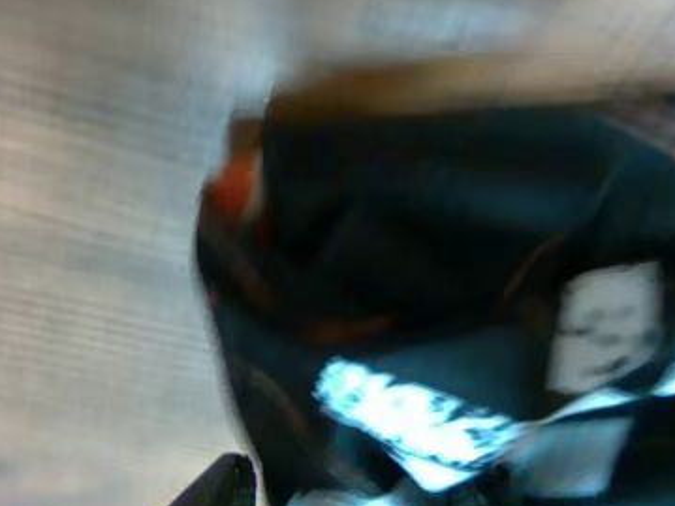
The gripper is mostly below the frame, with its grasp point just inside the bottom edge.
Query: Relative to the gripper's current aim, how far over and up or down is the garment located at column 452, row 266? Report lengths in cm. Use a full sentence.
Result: Aiming the tool tip at the garment located at column 452, row 266 without moving forward requires 1 cm to the right and 4 cm up.
